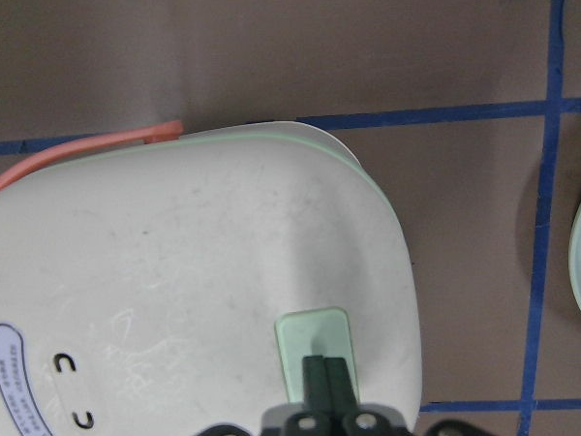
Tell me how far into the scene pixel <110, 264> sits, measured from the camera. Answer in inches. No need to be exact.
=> approximately 6 in
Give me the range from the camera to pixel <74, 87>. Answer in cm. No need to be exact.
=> approximately 32 cm
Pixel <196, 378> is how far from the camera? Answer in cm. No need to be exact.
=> approximately 16 cm
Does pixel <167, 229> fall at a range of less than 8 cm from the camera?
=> no
